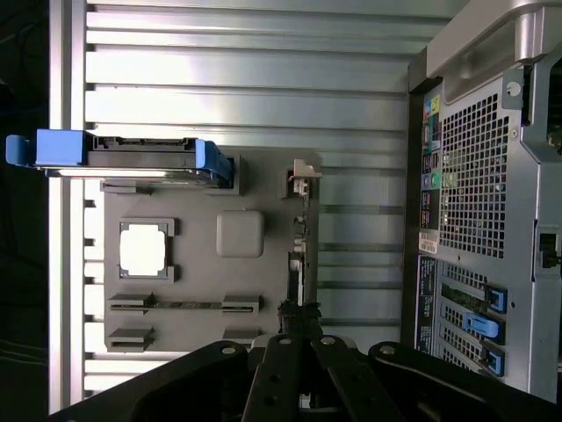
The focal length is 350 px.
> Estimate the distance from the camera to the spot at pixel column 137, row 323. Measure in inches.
13.9
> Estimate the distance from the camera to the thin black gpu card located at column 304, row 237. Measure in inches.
11.0
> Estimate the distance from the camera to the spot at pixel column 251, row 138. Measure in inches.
14.1
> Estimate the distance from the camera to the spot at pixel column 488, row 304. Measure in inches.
9.1
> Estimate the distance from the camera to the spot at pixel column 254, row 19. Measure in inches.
13.9
